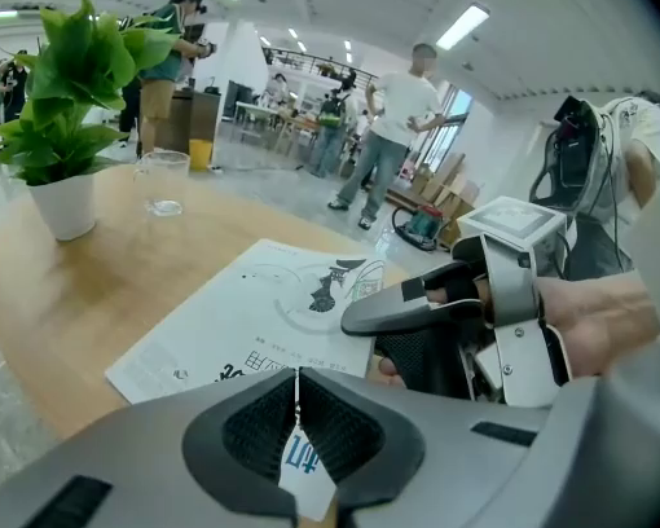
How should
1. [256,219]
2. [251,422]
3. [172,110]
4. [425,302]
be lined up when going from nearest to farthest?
[251,422], [425,302], [256,219], [172,110]

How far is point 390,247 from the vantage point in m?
1.768

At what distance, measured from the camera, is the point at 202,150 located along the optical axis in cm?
142.1

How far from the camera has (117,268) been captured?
0.151 meters

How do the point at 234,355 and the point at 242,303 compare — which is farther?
the point at 242,303

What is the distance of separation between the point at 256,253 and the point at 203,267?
79 millimetres

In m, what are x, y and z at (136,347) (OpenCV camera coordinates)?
(-0.167, 0.075, 0.113)

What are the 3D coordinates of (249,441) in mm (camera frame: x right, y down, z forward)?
(-29, 71, 57)

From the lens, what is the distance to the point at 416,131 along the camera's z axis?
56.30 inches

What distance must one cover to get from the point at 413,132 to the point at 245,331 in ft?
6.200

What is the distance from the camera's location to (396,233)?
6.935 ft

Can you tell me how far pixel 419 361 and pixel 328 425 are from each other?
8.8 centimetres

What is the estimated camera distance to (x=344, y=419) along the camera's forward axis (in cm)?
6.6

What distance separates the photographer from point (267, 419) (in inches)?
2.74

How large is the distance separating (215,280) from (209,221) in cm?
13.9

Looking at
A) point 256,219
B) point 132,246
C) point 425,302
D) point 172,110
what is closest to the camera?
point 425,302

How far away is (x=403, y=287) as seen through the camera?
14.1 cm

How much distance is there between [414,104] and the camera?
1275 millimetres

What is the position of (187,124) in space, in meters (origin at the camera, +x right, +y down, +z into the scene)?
(-1.247, -1.299, 1.269)

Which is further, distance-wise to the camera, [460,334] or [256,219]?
[256,219]

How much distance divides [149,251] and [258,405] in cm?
25.4

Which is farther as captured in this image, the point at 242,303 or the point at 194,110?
the point at 194,110

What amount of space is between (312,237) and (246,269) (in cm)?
16.6
